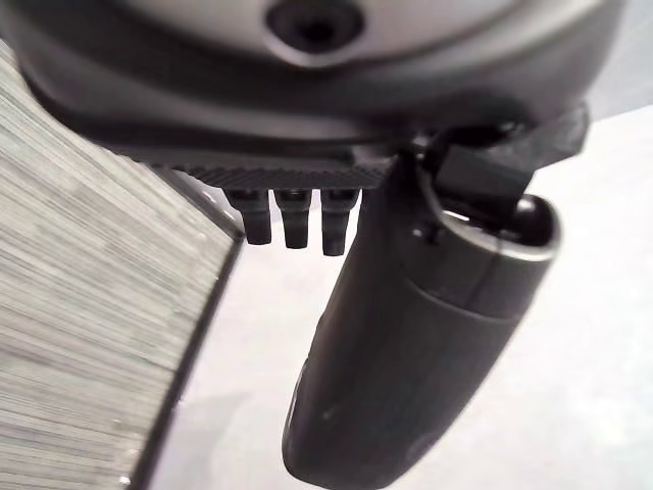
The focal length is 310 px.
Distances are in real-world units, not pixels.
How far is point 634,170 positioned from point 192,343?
2.974 ft

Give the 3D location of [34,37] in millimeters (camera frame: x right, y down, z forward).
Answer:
(-43, -32, 44)

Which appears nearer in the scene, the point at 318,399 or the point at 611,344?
the point at 318,399

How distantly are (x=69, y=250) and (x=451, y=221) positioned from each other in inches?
30.49

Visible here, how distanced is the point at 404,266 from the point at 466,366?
0.025 m

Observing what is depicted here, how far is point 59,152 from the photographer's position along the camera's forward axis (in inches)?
24.58

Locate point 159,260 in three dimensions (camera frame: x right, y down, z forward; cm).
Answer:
(-42.2, 1.2, 77.4)

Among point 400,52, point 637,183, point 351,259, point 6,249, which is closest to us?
point 400,52

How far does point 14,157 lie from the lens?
55.8 cm

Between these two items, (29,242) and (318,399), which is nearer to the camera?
(318,399)

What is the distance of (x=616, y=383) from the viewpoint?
32.9 cm

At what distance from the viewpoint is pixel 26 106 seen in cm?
58.4

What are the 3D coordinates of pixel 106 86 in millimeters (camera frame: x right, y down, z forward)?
(-34, -26, 48)

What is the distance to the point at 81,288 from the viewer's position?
2.023ft

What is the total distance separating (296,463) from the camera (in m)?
0.081

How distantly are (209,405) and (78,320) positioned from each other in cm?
30.8

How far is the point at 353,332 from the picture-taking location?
0.206 feet

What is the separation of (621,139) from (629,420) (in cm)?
43.2

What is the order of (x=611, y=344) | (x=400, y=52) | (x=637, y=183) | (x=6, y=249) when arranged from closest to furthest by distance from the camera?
(x=400, y=52) → (x=611, y=344) → (x=637, y=183) → (x=6, y=249)

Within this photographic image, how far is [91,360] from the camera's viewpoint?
610 mm

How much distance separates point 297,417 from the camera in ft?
0.272

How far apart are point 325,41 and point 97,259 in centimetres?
78.1

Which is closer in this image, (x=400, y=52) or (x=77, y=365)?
(x=400, y=52)
